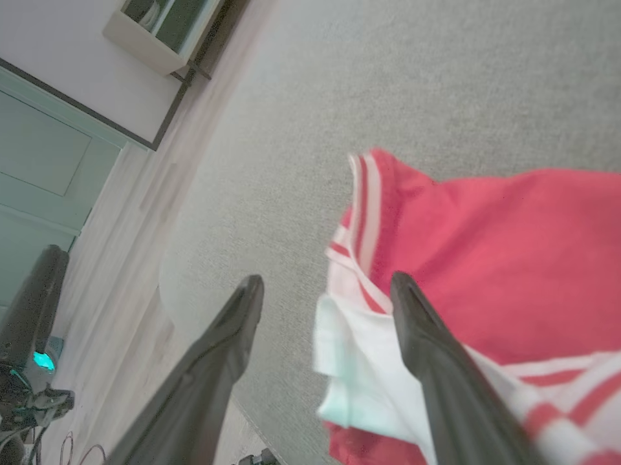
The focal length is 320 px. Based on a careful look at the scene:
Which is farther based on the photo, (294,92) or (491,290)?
(294,92)

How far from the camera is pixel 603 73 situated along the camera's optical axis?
127 millimetres

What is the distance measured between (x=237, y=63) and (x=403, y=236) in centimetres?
181.0

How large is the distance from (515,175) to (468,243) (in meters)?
0.04

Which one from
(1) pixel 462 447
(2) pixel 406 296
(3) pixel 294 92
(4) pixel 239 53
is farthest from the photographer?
(4) pixel 239 53

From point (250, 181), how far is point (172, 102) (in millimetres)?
2251

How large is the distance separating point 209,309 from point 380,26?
0.29m

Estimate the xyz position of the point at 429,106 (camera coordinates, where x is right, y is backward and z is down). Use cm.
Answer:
(7.0, -18.8, -7.4)

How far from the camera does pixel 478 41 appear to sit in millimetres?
180

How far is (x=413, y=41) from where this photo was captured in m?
0.22

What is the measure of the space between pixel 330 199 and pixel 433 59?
0.351ft

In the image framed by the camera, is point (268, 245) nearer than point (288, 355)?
No

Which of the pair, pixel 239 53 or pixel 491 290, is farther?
pixel 239 53

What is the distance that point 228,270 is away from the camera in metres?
0.31

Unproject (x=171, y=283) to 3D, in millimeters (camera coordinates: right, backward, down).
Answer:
(-175, -404, 64)

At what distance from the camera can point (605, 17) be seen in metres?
0.14

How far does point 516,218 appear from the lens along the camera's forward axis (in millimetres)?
123

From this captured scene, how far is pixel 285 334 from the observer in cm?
22.4

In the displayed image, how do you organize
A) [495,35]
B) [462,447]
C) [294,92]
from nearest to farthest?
[462,447] → [495,35] → [294,92]

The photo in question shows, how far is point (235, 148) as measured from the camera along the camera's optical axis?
1.261ft

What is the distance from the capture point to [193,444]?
6.0 centimetres

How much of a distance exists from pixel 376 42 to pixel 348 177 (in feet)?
0.37

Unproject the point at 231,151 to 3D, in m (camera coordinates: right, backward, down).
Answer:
(-0.094, -0.391, -0.096)
